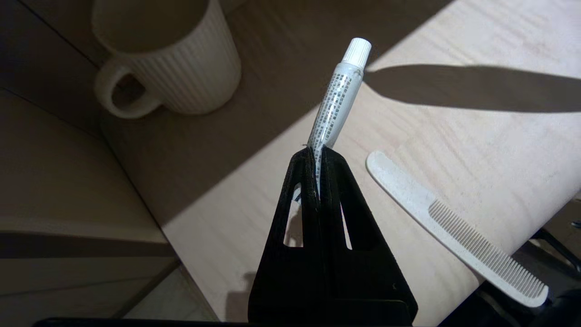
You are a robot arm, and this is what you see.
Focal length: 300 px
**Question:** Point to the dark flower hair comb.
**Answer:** I don't see the dark flower hair comb anywhere in the frame.

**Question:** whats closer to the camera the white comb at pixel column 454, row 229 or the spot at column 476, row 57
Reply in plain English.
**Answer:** The white comb at pixel column 454, row 229 is closer.

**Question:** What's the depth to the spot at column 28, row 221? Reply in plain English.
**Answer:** Roughly 0.144m from the viewpoint.

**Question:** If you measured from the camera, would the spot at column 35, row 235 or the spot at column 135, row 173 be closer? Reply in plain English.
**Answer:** The spot at column 35, row 235 is closer to the camera.

